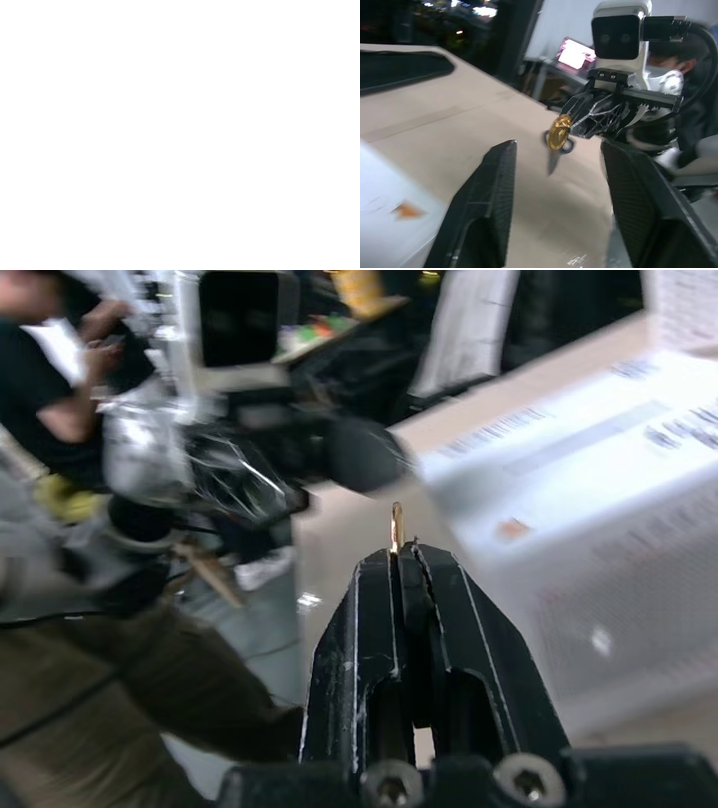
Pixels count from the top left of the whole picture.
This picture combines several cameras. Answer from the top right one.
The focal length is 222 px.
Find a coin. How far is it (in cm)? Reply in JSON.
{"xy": [558, 132], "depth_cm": 12.0}
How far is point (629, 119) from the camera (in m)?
0.198
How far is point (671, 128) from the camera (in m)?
0.299
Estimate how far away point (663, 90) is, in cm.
25.4
